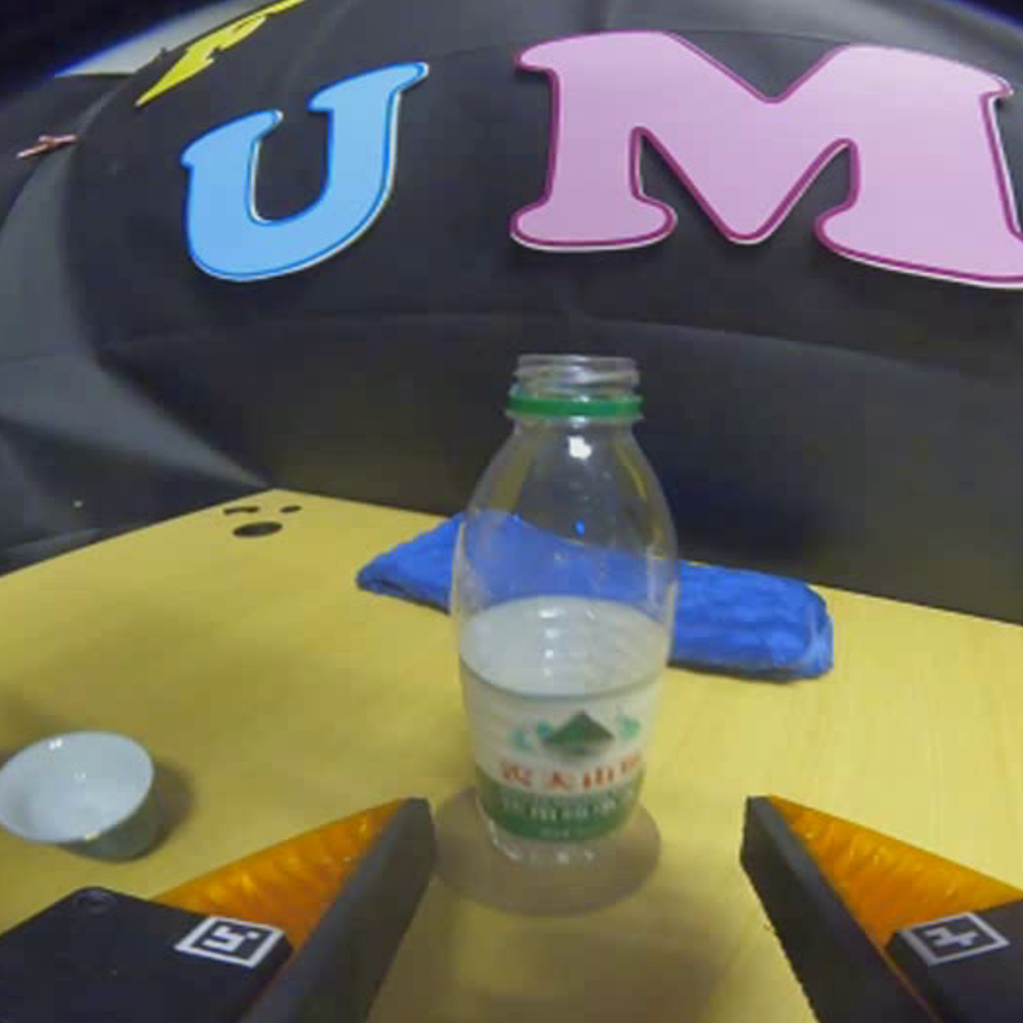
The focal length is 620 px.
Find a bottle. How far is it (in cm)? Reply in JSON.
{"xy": [571, 542], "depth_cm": 14.9}
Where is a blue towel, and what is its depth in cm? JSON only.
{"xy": [753, 630], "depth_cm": 39.0}
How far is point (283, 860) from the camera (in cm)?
10.3
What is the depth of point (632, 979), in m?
0.18
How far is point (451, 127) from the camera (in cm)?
35.1
